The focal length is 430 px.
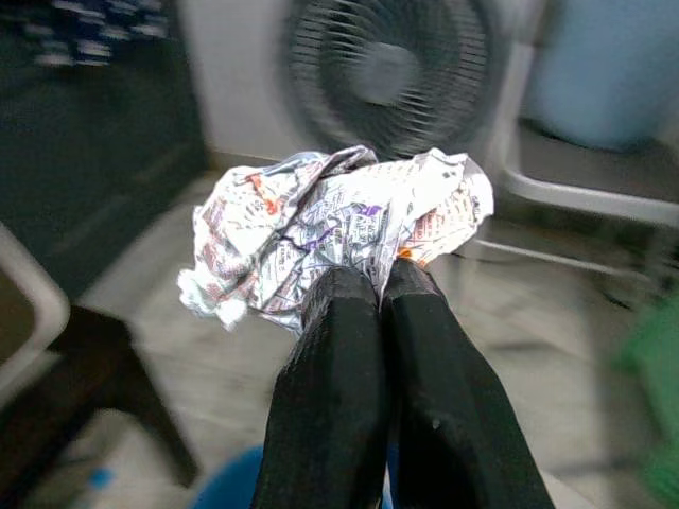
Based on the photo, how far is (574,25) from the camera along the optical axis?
0.90 meters

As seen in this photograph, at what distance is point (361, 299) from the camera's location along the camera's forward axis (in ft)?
0.24

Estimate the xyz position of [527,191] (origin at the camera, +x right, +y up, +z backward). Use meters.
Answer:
(0.367, 0.117, -0.840)

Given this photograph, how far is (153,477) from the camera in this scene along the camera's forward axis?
794mm

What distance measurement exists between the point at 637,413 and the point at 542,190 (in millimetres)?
495

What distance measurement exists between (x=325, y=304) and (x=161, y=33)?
3.990 feet

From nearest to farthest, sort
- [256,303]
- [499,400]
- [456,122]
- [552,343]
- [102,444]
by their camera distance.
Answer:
[499,400], [256,303], [456,122], [102,444], [552,343]

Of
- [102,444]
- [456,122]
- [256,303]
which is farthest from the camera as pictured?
[102,444]

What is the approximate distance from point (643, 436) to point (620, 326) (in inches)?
10.75

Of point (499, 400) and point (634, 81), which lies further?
point (634, 81)

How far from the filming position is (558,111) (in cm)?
95.5

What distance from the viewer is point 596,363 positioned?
953mm

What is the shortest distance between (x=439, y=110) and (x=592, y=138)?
64.1 cm

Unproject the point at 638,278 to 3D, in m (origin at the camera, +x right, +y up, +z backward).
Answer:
(0.672, -0.060, -0.968)

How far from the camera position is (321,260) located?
11.0 centimetres

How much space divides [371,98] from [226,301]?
15.69 inches

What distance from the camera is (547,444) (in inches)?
32.66

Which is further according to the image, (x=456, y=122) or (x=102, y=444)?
(x=102, y=444)

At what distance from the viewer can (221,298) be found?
122 millimetres

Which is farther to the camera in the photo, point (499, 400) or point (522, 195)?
point (522, 195)

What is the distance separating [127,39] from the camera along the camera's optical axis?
0.97m

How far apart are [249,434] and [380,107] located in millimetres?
663

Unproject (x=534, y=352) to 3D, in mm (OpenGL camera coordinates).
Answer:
(438, -227, -970)
